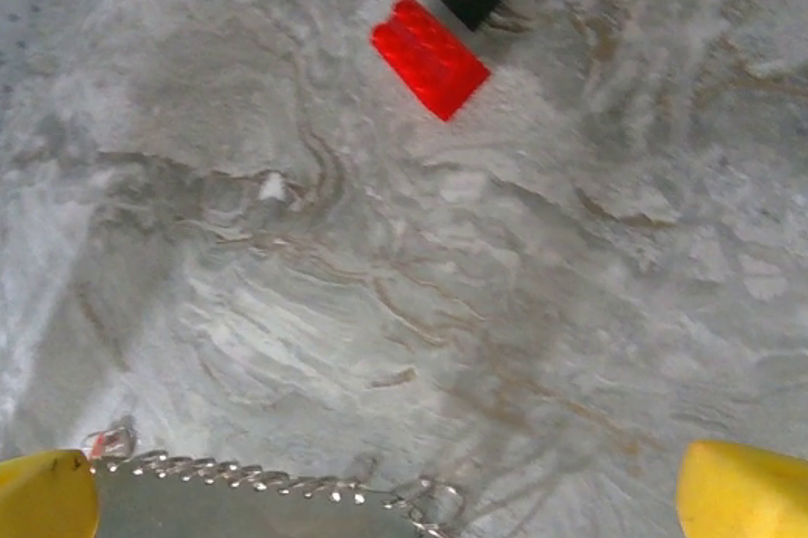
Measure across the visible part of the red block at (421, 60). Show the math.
True size: about 3.1 cm
Opposite edges: (401, 81), (450, 33)
Size in pixels = sqrt((450 - 401)^2 + (81 - 33)^2) = 69 px
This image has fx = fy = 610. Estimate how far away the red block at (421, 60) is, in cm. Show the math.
Depth = focal length * true size / size in pixels = 610 * 3.1 / 69 = 27.4 cm
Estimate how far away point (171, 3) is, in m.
0.516
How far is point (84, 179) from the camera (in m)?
0.528
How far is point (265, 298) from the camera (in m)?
0.338
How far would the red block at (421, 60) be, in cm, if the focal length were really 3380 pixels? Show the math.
Depth = focal length * true size / size in pixels = 3380 * 3.1 / 69 = 151.9 cm
